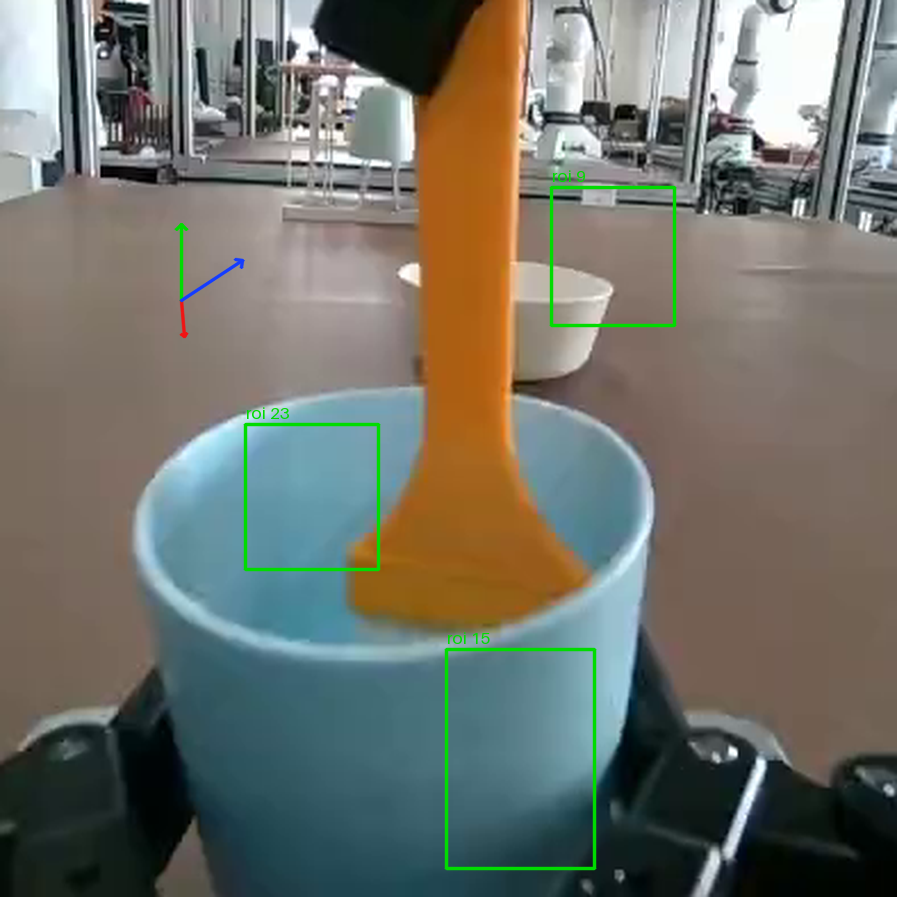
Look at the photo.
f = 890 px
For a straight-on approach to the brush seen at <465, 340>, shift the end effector 0.8 centimeters to the right and 5.7 centimeters up.
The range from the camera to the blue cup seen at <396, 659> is 8.9 centimeters.
